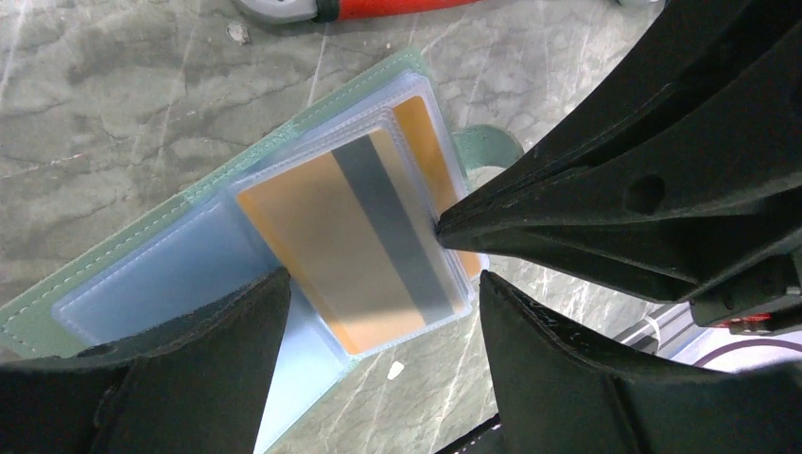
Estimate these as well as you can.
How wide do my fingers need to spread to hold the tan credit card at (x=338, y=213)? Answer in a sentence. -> Side to side, the width of the tan credit card at (x=338, y=213) is about 5 centimeters.
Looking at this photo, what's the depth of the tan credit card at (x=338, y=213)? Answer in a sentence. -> Seen from the camera, the tan credit card at (x=338, y=213) lies at a depth of 14 centimeters.
